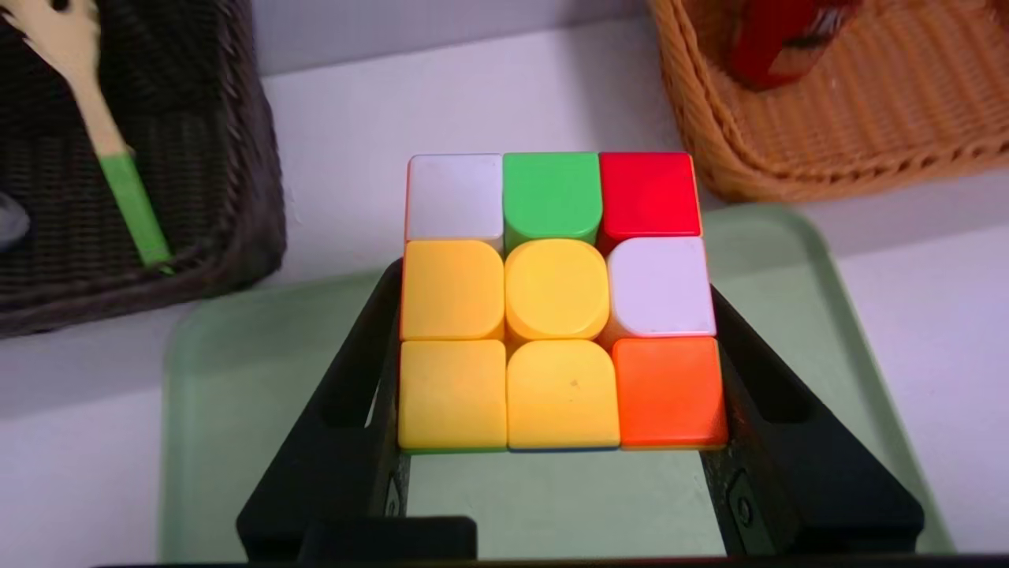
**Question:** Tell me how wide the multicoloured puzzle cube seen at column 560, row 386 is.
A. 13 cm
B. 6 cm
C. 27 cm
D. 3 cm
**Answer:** B. 6 cm

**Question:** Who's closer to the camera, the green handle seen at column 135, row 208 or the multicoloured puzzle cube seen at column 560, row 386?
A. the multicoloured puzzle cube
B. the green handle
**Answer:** A. the multicoloured puzzle cube

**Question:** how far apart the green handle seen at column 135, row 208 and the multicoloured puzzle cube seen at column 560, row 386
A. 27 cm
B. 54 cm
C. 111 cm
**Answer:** A. 27 cm

